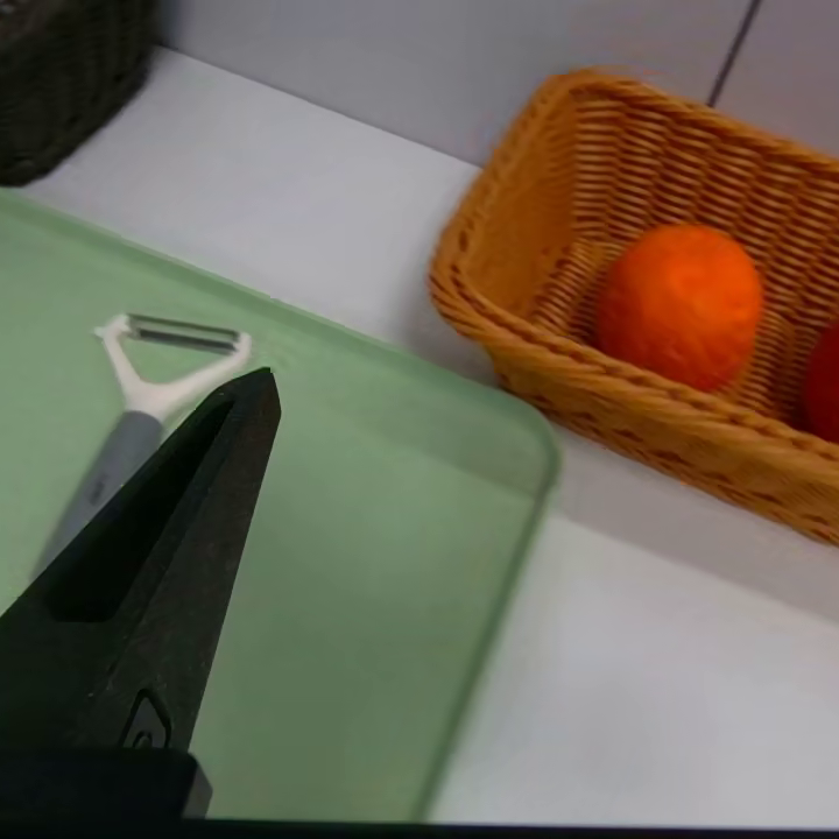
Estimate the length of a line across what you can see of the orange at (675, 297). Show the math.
Physical size ≈ 6.7 cm
Endpoints: (610, 272), (756, 328)
Size in pixels = √((756 − 610)² + (328 − 272)²) = 156 px
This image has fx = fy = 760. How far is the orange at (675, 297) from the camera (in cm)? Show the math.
Distance = focal length × physical size ÷ size in pixels = 760 × 6.7 ÷ 156 = 32.6 cm
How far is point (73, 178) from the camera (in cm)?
40.8
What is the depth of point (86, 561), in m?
0.080
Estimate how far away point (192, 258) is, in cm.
38.9
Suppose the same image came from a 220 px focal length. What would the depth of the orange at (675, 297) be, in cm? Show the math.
Distance = focal length × physical size ÷ size in pixels = 220 × 6.7 ÷ 156 = 9.4 cm
